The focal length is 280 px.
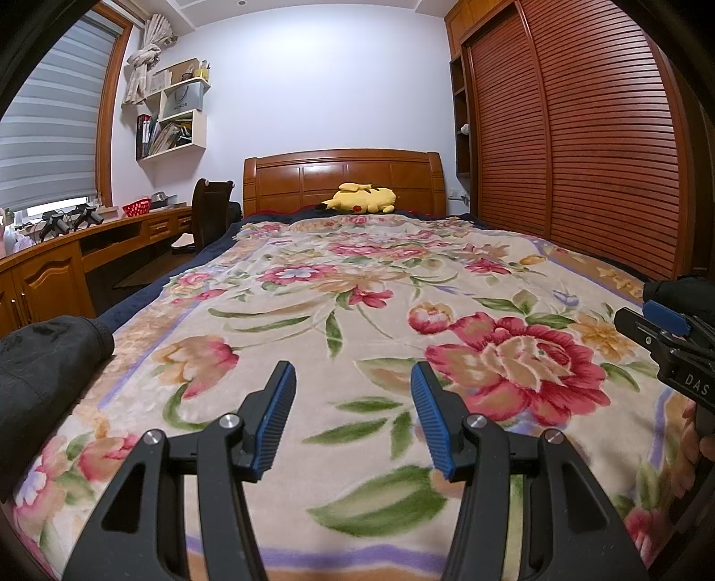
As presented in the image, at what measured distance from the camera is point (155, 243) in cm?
133.2

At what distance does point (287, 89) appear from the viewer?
1.60m

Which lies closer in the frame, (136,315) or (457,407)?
(457,407)

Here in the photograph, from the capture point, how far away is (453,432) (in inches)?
2.85

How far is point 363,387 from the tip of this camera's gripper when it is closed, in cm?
18.0

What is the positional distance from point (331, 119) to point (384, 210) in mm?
862

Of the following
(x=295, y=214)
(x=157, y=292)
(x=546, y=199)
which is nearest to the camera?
(x=157, y=292)

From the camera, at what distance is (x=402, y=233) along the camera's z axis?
1.34 meters

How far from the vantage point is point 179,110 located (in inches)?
53.56

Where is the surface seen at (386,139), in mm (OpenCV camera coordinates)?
(235, -1191, 1829)

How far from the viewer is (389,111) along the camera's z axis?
1.75m

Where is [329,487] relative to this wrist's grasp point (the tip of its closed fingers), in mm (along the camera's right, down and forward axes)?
(-20, 112, 45)

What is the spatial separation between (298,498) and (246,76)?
244.8 centimetres

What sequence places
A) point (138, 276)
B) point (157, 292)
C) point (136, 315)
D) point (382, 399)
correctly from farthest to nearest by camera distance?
1. point (138, 276)
2. point (157, 292)
3. point (136, 315)
4. point (382, 399)

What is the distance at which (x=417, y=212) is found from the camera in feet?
6.21

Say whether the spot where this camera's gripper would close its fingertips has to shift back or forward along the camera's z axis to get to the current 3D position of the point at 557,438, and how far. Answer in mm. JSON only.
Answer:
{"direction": "back", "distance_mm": 71}

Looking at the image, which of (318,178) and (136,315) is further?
(318,178)

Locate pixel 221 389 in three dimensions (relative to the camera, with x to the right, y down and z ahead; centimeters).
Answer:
(-15.9, 11.0, 28.5)

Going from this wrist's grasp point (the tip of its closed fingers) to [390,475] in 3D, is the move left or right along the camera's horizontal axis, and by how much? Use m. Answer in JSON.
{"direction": "right", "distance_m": 0.028}

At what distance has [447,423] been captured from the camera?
77 mm

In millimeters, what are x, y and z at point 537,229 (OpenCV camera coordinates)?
(873, -326, 1079)

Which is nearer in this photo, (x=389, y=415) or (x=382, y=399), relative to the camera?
(x=389, y=415)

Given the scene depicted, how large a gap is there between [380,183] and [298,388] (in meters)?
1.80

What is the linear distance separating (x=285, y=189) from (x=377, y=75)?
118.5 cm

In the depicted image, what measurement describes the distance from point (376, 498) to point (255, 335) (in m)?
0.32

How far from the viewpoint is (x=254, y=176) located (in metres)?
1.75

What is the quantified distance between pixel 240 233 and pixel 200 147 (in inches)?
37.38
